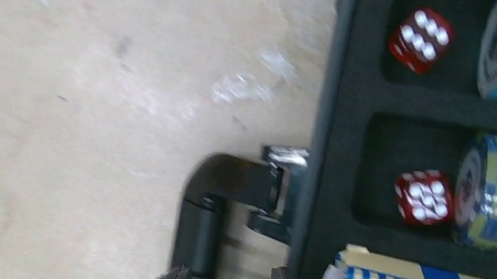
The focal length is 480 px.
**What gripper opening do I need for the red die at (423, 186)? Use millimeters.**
19 mm

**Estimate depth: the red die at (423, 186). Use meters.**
0.173 m

